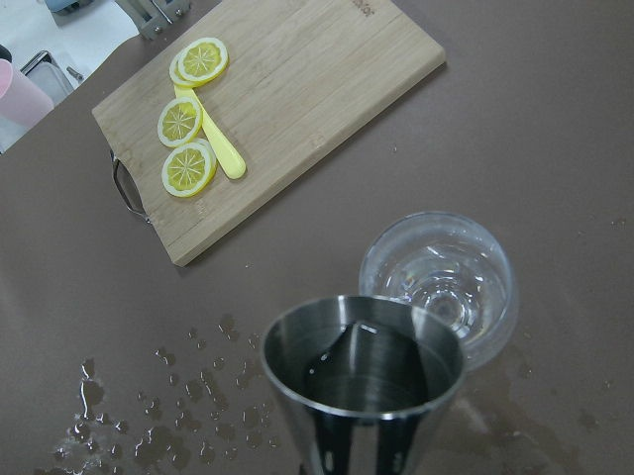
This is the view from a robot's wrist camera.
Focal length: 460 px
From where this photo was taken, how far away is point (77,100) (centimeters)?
57.9

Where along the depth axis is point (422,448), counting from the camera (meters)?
0.229

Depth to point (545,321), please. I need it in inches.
13.8

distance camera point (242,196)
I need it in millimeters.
447

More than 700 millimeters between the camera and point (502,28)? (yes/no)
No.

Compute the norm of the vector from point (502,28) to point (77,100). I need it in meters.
0.498

